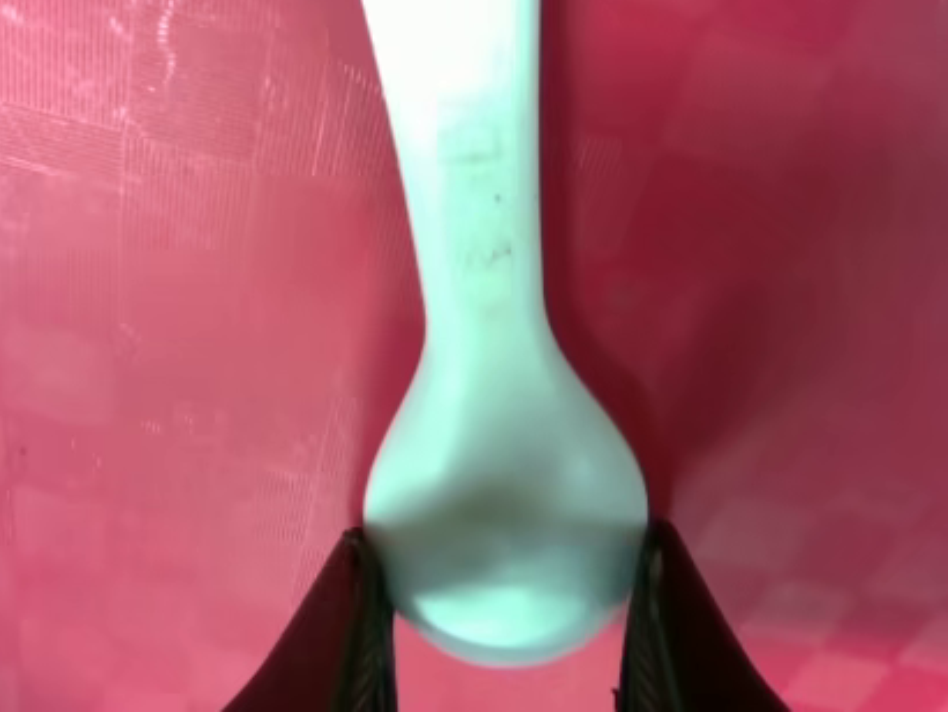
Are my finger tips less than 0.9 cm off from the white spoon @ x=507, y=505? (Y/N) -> N
